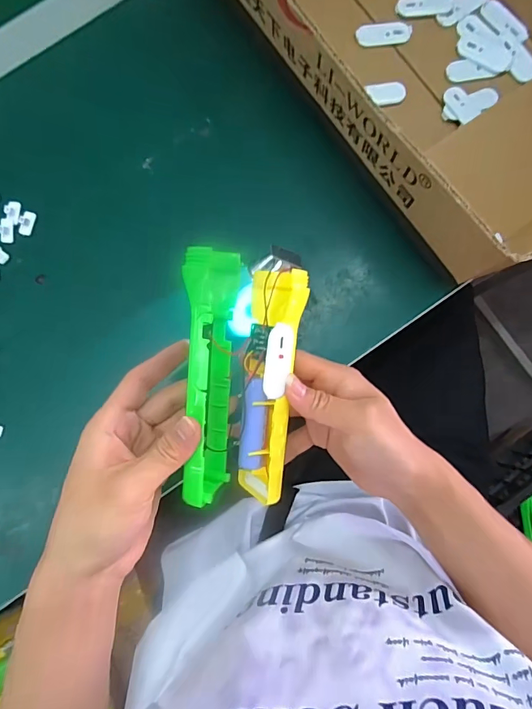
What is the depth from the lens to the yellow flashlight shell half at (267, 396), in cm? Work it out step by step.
Edge pixels: (283, 259), (258, 501)
True size across the line of sight ≈ 16.9 cm
Size in the image = √((283 − 258)² + (501 − 259)²) = 243 px
Focal length ≈ 420 px
Depth = focal length × true size ÷ size in the image = 420 × 16.9 ÷ 243 = 29.2 cm
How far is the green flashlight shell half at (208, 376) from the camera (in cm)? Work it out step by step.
Edge pixels: (211, 247), (211, 502)
True size across the line of sight ≈ 16.5 cm
Size in the image = 502 − 247 = 255 px
Depth = focal length × true size ÷ size in the image = 420 × 16.5 ÷ 255 = 27.2 cm
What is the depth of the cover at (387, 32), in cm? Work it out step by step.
Edge pixels: (355, 37), (412, 31)
True size across the line of sight ≈ 5.1 cm
Size in the image = √((412 − 355)² + (37 − 31)²) = 57 px
Depth = focal length × true size ÷ size in the image = 420 × 5.1 ÷ 57 = 37.6 cm
